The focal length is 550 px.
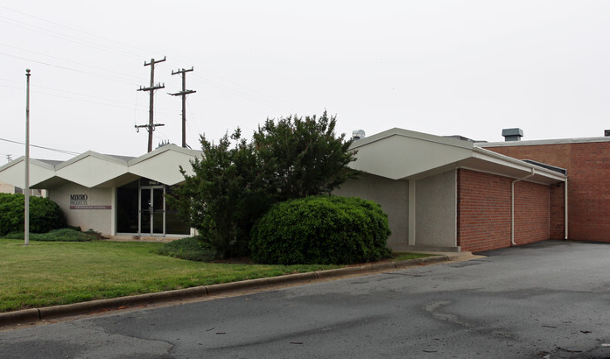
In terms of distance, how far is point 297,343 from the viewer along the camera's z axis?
19.6ft

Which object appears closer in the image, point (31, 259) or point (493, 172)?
point (31, 259)

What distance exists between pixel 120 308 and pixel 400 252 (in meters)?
9.11

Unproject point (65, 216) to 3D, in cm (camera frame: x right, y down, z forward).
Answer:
(-1146, 178, 2716)

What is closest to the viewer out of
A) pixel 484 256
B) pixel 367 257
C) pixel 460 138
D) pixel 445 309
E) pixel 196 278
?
pixel 445 309

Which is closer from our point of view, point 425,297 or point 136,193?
point 425,297

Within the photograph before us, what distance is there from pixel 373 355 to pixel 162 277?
19.4 ft

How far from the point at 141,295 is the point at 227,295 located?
4.56ft

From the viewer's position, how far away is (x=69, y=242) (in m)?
21.4

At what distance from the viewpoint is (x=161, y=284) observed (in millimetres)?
9499

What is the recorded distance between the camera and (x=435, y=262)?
47.1 feet

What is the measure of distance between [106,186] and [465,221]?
52.4 ft

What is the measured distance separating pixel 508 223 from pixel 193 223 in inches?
470

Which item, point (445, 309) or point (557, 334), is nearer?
point (557, 334)

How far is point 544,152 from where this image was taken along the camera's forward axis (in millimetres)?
25927

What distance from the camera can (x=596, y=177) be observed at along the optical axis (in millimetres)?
24335

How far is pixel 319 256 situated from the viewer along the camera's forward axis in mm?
12771

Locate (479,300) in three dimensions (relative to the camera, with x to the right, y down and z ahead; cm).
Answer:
(269, 187, 839)

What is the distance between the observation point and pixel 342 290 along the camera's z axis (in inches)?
383

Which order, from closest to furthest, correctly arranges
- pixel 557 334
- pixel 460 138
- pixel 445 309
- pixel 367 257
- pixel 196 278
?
pixel 557 334 < pixel 445 309 < pixel 196 278 < pixel 367 257 < pixel 460 138

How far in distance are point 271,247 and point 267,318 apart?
586 centimetres

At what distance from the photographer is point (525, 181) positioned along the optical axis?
22120 millimetres

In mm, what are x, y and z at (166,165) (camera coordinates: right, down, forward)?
(-5295, -559, 21517)
